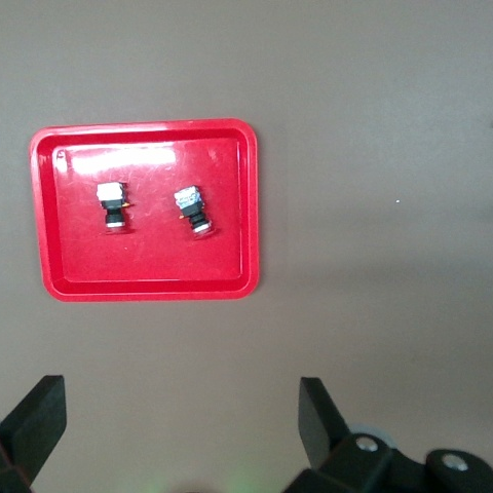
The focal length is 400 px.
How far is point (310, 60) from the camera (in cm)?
56.9
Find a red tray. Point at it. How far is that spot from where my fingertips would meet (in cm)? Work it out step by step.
Where the fingertips would meet: pixel (182, 401), depth ≈ 16.4 cm
Red tray: pixel (155, 261), depth ≈ 63.3 cm
Forward = object depth - fingertip depth = 63.3 - 16.4 = 46.9 cm
Right of the fingertips ≈ -7.2 cm
Down from the fingertips ≈ -4.6 cm
Total distance = √(forward² + right² + down²) = √(46.9² + (-7.2)² + (-4.6)²) = 47.7 cm
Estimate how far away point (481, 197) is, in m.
0.59
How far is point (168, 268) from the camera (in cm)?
63.4
